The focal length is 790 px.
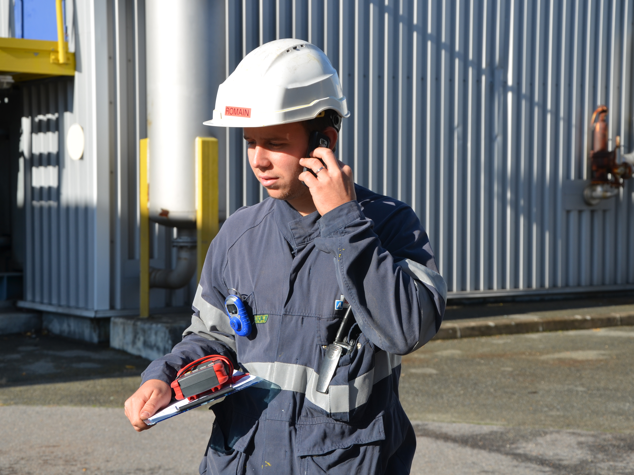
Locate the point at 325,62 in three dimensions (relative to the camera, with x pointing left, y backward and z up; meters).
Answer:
(-0.02, -2.24, 0.49)

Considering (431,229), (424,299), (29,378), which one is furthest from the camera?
(431,229)

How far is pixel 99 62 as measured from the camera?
8.36 m

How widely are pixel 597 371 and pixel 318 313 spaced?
5906mm

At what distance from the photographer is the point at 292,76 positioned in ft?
6.98

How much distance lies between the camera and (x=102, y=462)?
4705 mm

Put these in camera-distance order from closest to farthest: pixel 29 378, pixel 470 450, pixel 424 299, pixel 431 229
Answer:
pixel 424 299
pixel 470 450
pixel 29 378
pixel 431 229

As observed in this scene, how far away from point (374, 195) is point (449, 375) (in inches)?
203

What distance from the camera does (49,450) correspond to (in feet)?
16.1

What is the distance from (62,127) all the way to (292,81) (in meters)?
7.34

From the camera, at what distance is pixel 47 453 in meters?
4.85

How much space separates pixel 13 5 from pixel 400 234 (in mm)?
8313

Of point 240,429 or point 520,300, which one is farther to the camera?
point 520,300

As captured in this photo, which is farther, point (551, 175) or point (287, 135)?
point (551, 175)

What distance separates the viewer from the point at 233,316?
2099 mm

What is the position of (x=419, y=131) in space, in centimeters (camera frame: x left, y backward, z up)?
(-133, -1026, 138)

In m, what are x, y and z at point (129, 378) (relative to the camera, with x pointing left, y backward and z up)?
(1.61, -6.83, -1.22)

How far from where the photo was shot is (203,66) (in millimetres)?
7484

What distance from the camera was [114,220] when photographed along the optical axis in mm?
8562

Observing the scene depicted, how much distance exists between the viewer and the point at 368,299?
6.07 ft

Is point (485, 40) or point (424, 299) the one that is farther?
point (485, 40)

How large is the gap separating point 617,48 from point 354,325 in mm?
11085

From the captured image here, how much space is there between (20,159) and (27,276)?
141cm
